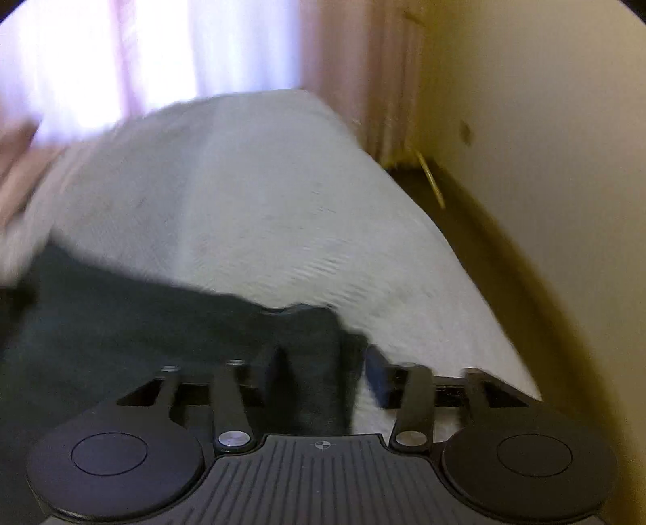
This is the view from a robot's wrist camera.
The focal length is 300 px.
pixel of the cover = (x=263, y=201)
the cream wall near (x=544, y=120) observed depth (cm) = 60.1
